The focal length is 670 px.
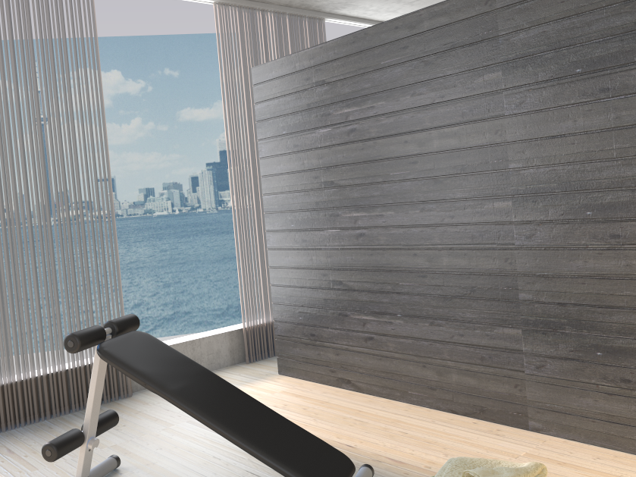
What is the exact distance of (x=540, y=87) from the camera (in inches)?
118

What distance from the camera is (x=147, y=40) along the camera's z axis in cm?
3253

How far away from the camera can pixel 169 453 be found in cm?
340

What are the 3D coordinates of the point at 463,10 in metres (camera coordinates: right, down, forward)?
(0.72, -1.12, 3.27)

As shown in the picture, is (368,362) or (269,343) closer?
(368,362)

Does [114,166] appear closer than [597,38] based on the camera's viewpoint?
No

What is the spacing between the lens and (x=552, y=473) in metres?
2.76

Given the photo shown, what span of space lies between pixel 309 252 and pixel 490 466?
6.93 ft

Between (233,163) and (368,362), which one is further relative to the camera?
(233,163)

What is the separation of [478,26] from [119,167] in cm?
3119

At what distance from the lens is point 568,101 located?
2913 millimetres

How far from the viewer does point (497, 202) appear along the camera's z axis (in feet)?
10.6

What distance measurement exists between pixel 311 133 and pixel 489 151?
1333 mm

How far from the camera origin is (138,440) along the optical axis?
3647 millimetres

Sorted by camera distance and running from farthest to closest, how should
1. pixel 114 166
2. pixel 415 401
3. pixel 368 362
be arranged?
pixel 114 166
pixel 368 362
pixel 415 401

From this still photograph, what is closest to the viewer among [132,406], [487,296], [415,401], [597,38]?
[597,38]

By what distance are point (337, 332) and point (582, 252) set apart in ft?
5.71

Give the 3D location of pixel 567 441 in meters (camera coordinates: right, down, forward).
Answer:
(1.14, 0.93, 3.08)

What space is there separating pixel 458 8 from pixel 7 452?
10.8ft

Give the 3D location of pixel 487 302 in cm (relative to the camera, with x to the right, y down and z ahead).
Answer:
(85, 32, 335)

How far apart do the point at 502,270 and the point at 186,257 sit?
3097 cm

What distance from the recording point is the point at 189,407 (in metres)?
2.64

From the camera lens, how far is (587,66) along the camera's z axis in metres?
2.83
